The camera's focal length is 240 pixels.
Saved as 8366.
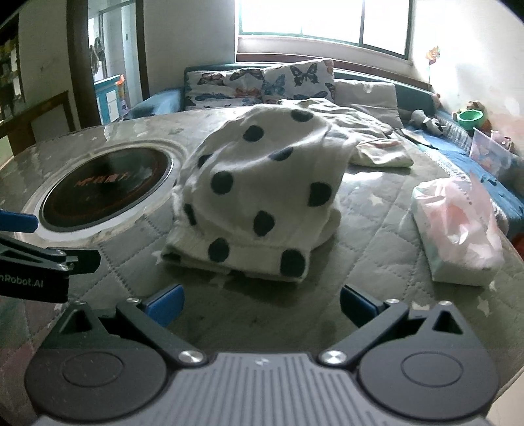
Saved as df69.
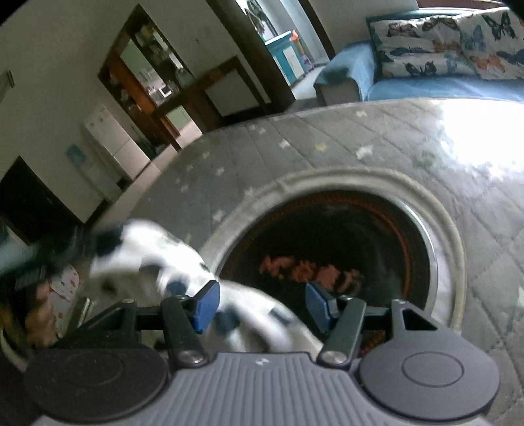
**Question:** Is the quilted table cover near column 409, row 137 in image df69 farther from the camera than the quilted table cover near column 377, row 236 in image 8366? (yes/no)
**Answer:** yes

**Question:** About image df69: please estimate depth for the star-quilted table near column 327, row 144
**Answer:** roughly 346 mm

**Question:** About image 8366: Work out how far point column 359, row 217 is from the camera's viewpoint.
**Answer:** roughly 252 mm

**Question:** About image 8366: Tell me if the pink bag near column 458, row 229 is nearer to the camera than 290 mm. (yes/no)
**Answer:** yes

